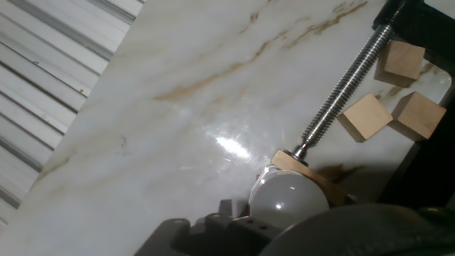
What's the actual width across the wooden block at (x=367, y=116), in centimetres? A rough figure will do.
The wooden block at (x=367, y=116): about 4 centimeters.
